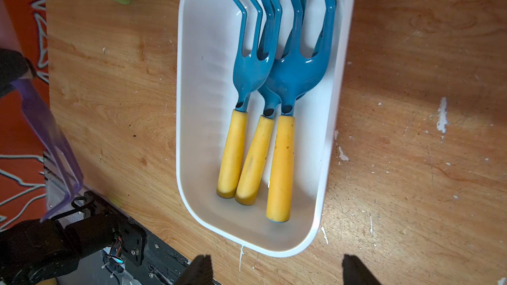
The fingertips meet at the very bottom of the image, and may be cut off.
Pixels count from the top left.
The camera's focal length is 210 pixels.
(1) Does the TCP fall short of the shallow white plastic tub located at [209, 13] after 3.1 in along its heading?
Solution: Yep.
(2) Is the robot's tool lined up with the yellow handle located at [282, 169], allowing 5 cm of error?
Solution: Yep.
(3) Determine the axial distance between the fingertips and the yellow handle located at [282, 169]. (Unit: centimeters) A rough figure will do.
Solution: ~12 cm.
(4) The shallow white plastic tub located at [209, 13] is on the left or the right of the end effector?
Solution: Left.
